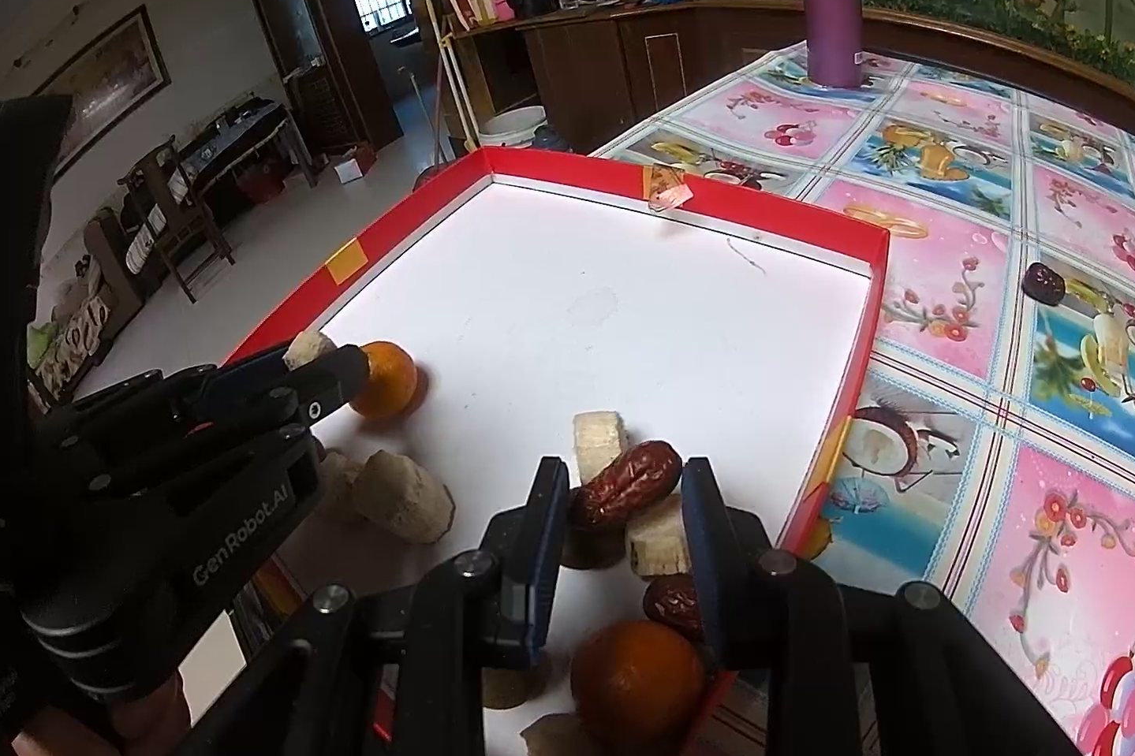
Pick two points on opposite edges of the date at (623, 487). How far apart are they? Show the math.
True size: about 1.4 cm
Endpoints: (608, 465), (639, 510)
Size in the image = sqrt((639 - 608)^2 + (510 - 465)^2) = 55 px
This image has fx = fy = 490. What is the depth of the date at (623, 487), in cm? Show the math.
Distance from the camera = focal length * true size / size in the image = 490 * 1.4 / 55 = 12.5 cm
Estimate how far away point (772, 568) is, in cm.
7.5
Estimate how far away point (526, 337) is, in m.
0.21
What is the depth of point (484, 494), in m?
0.16
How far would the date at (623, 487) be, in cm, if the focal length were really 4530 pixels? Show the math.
Distance from the camera = focal length * true size / size in the image = 4530 * 1.4 / 55 = 115.3 cm
